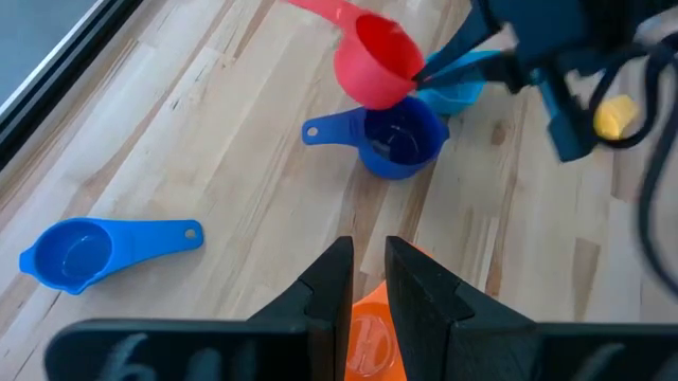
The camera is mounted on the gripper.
Q1. Could you estimate how far the orange cup seen at (370, 344) is from the camera? Spell it out.
A1. Three hundred twenty-five millimetres.

Q2. Point the gripper at the orange cup seen at (370, 344): going by the camera picture, up or down?
A2. Down.

